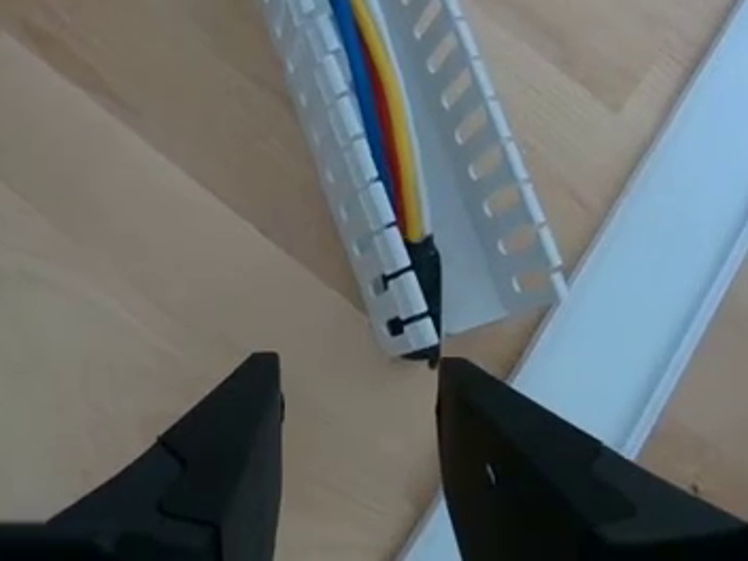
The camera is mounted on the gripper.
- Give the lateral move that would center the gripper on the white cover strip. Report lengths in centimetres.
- right 11.0 cm
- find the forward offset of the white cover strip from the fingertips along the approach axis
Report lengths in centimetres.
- 13.2 cm
